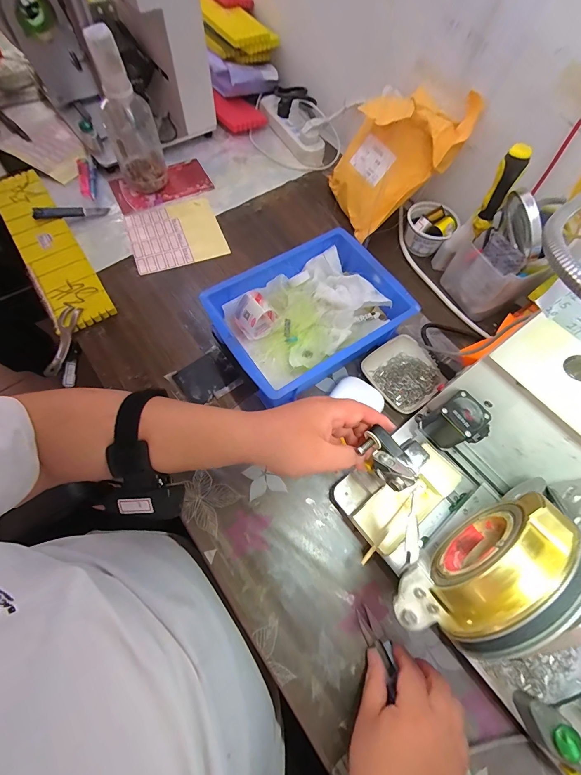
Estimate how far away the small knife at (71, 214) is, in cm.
55.4
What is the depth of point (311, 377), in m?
0.43
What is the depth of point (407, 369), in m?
0.45
